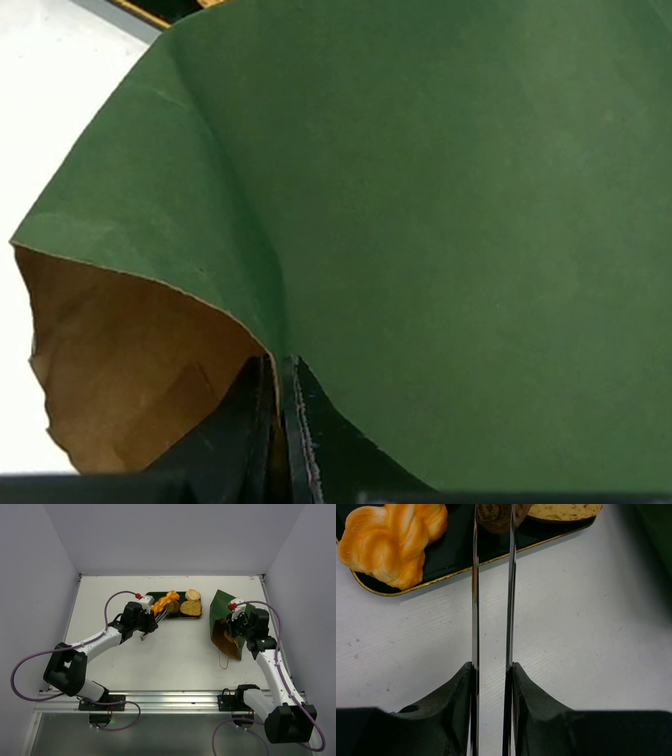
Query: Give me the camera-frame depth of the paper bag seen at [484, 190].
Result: Its depth is about 18.2 centimeters.
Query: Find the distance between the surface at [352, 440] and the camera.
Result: 9.6 centimeters.
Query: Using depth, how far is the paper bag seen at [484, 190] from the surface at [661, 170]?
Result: About 5.8 centimeters apart.
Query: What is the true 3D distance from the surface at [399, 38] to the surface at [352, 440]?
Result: I'd say 11.7 centimeters.
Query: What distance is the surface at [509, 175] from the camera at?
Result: Maybe 18.5 centimeters.
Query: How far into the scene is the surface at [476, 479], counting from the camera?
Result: Somewhere near 17.4 centimeters.
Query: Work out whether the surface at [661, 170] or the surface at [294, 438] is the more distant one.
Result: Probably the surface at [661, 170].
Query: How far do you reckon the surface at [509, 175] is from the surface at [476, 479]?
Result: Approximately 8.3 centimeters.
